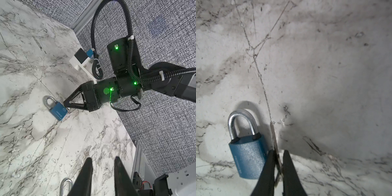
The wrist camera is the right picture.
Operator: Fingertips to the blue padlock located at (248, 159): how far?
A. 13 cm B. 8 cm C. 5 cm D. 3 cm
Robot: D.
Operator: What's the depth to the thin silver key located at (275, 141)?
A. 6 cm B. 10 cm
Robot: B.
